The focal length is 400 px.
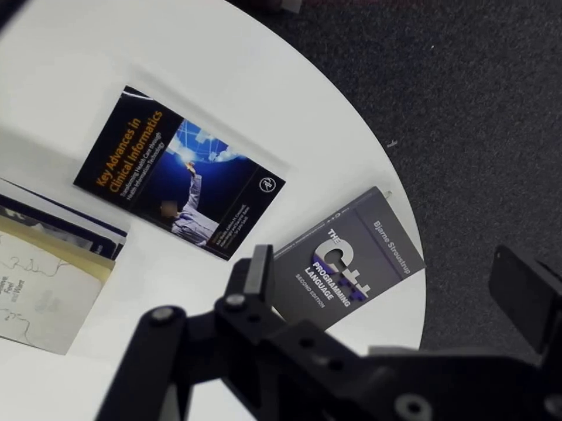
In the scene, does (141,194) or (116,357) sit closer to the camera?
(141,194)

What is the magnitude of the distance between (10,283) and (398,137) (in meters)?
1.163

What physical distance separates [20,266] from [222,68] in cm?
33.7

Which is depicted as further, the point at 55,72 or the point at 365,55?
the point at 365,55

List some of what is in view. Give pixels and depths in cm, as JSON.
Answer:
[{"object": "cream book", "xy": [9, 286], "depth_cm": 50.0}]

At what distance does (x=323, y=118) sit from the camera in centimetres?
54.1

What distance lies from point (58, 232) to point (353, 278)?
1.340 feet

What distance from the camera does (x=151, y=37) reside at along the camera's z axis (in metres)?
0.479

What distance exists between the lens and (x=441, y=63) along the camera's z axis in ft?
4.105

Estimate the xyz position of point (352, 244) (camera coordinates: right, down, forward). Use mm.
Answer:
(108, 50, 594)

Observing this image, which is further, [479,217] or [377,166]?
[479,217]

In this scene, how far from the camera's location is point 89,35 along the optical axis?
47.1 cm

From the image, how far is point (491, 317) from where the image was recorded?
171.1cm

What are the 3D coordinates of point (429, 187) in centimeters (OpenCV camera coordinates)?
(53.9, -8.2, 142.6)

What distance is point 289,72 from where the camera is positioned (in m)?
0.512

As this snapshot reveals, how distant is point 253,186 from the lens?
1.808 feet

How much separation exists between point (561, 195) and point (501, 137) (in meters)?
0.377

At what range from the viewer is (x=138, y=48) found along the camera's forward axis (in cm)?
48.2
